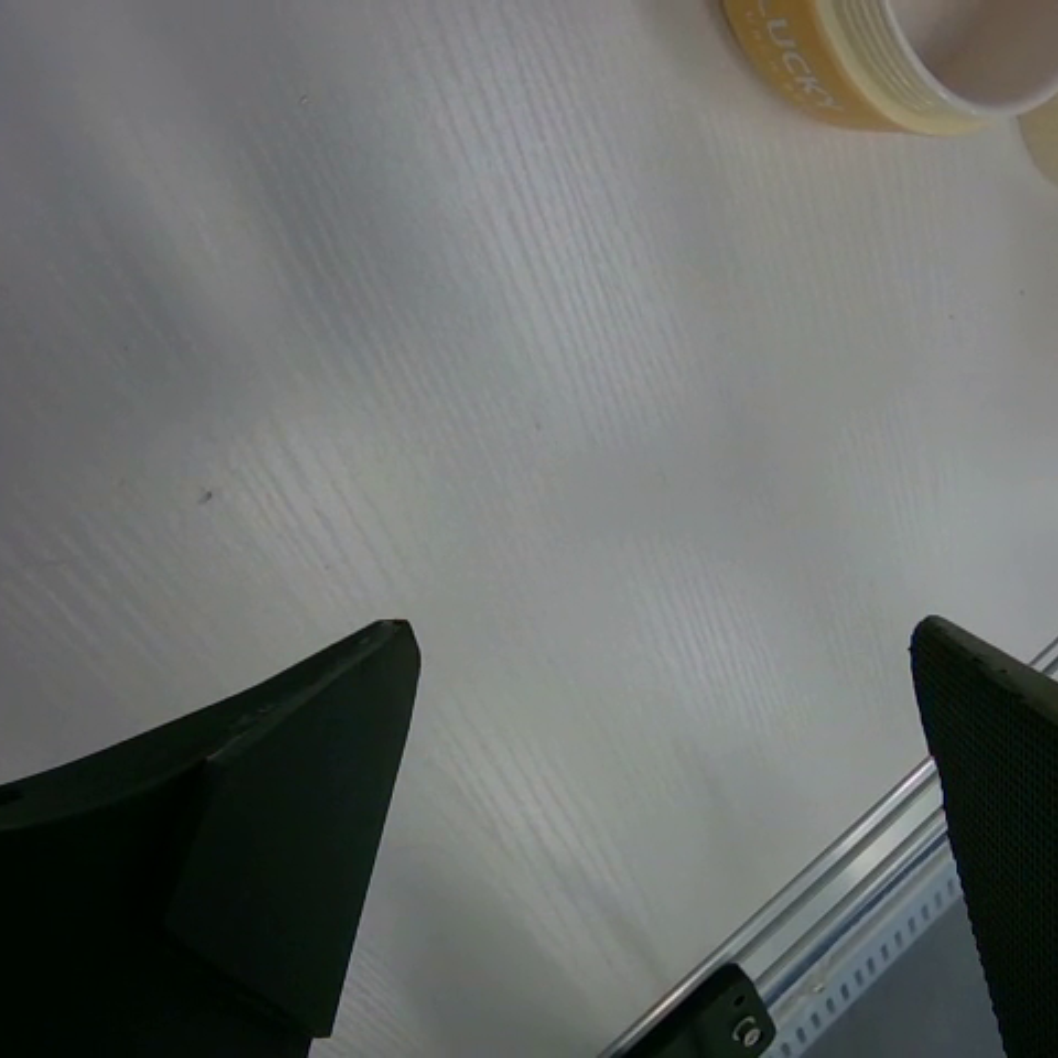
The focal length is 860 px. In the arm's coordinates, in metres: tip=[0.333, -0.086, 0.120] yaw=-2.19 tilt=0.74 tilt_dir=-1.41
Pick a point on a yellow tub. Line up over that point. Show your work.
Yellow tub: pixel (816, 54)
Going straight down, the gripper lands at: (443, 480)
Gap right in the picture: about 0.094 m
Gap up in the picture: about 0.104 m
Picture right, in the arm's axes = (cos(yaw), sin(yaw)) = (cos(-2.19), sin(-2.19)) = (-0.580, -0.814)
Picture up, in the arm's axes = (-sin(yaw), cos(yaw)) = (0.814, -0.580)
Move = gap right * picture right + gap up * picture up = 0.094 * (-0.580, -0.814) + 0.104 * (0.814, -0.580) = (0.030, -0.137) m
Target = tip + move = (0.333, -0.086) + (0.030, -0.137) = (0.363, -0.223) m
Length of the move = sqrt(0.030^2 + (-0.137)^2) = 0.140 m
Already lined up (within 0.02 m)? 0.140 >= 0.02, so no
